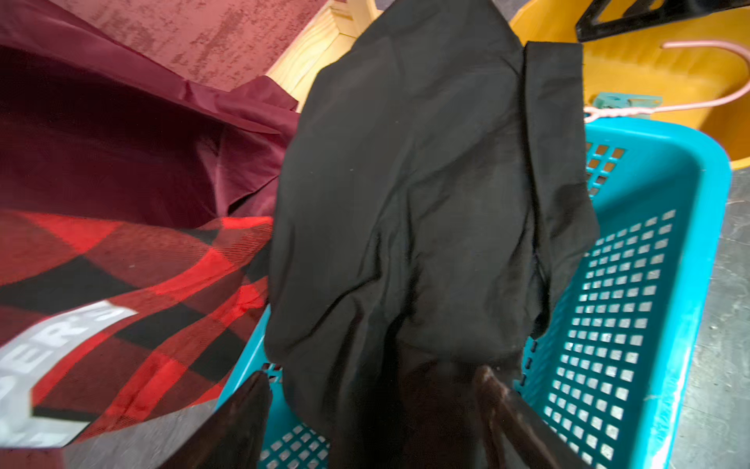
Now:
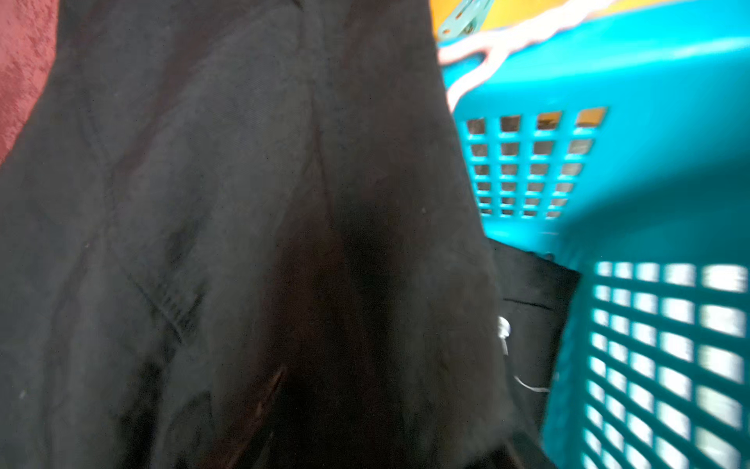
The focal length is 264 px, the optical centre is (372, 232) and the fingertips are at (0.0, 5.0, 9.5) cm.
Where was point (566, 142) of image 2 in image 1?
[604, 162]
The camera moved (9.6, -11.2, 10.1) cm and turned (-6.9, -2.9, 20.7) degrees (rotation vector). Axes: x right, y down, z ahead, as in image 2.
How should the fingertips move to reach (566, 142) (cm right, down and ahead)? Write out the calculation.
In image 1: (604, 162)
Lens distortion: small
With the camera's turn undone = (604, 162) rotated by (6.9, 2.9, -20.7) degrees = (593, 33)
Shift in y = 33 - 142 = -109 px
Pixels from centre = 33 - 232 = -199 px
Depth = (focal length × move down - pixels from centre × move ahead) / shift = (264 × (-11.2) - (-199) × 10.1) / (-109) = (-2956.8 - (-2009.9)) / (-109) = -946.9 / (-109) = 8.7 cm
Right of the camera ≈ 6.5 cm
Down from the camera ≈ -2.8 cm
Offset = (right, down, depth) - fingertips = (6.5, -2.8, 8.7) - (0.0, 5.0, 9.5) = (6.5, -7.8, -0.8) cm
Between the fingers? no
